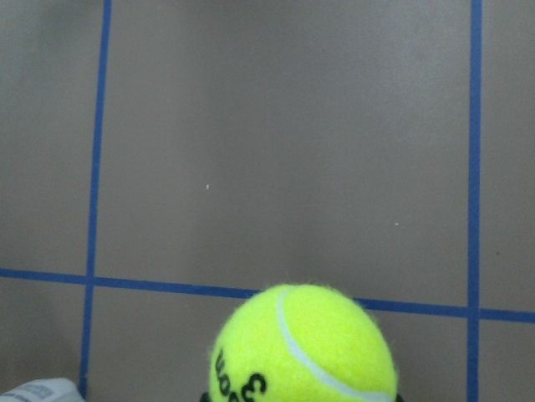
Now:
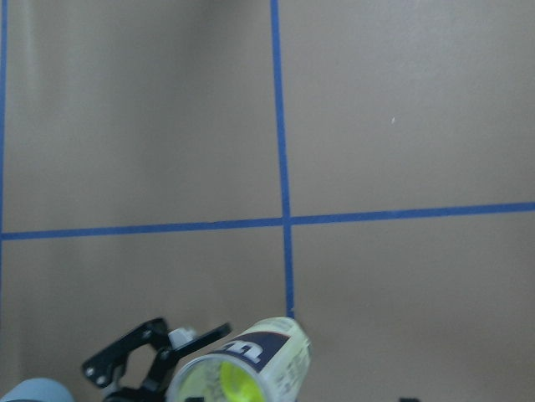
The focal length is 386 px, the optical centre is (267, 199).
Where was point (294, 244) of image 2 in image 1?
[94, 307]
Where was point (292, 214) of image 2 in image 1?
[96, 274]
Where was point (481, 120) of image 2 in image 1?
[296, 196]
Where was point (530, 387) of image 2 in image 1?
out of view
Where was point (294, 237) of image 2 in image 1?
[96, 299]
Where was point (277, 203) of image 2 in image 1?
[82, 260]
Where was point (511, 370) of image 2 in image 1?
out of view
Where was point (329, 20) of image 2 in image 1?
[158, 66]
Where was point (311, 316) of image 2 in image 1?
[101, 386]
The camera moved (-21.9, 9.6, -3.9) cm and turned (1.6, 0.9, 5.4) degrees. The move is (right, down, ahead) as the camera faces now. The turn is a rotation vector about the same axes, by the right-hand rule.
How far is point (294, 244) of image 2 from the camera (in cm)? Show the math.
Same point in image 1: (94, 307)
Lens distortion: small
Without the rotation = (94, 307) rotated by (-1.6, -0.9, -5.4) degrees = (97, 336)
Disparity in x = 97 - 294 = -197 px
Pixels from centre = 97 - 267 = -170 px
Depth = (focal length * move right - pixels from centre * move ahead) / disparity = (386 * (-21.9) - (-170) * (-3.9)) / (-197) = (-8453.4 - 663) / (-197) = -9116.4 / (-197) = 46.3 cm
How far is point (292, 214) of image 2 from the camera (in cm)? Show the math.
Same point in image 1: (96, 274)
Lens distortion: small
Without the rotation = (96, 274) rotated by (-1.6, -0.9, -5.4) degrees = (96, 302)
Disparity in x = 96 - 292 = -196 px
Pixels from centre = 96 - 267 = -171 px
Depth = (focal length * move right - pixels from centre * move ahead) / disparity = (386 * (-21.9) - (-171) * (-3.9)) / (-196) = (-8453.4 - 666.9) / (-196) = -9120.3 / (-196) = 46.5 cm
